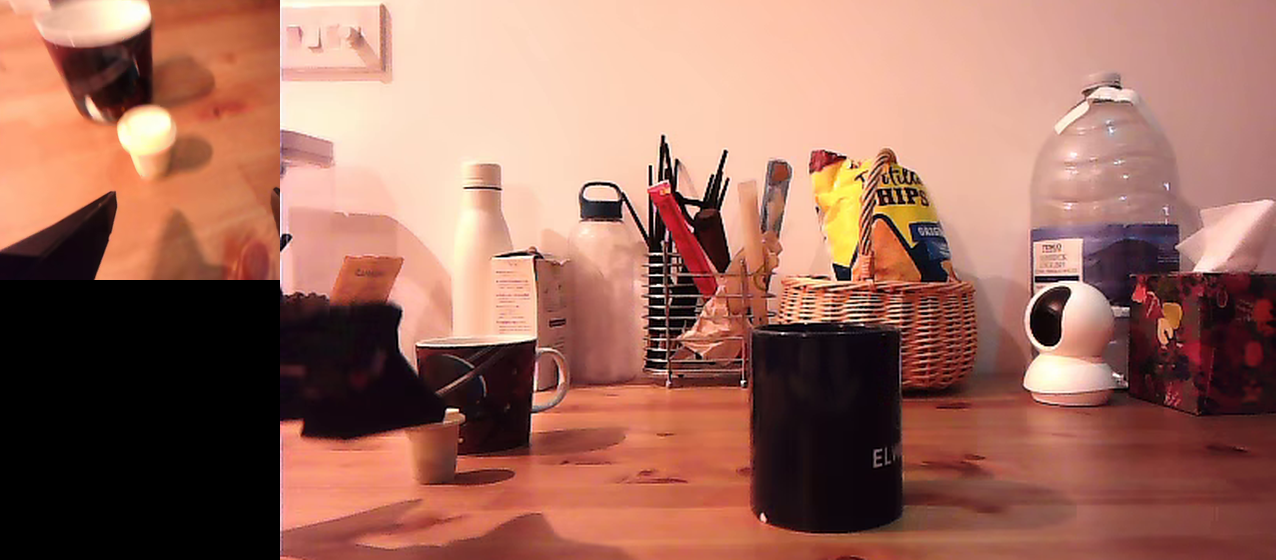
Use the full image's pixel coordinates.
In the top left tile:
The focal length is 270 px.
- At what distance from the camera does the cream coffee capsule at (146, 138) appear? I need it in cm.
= 16.0
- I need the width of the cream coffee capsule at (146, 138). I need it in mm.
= 34
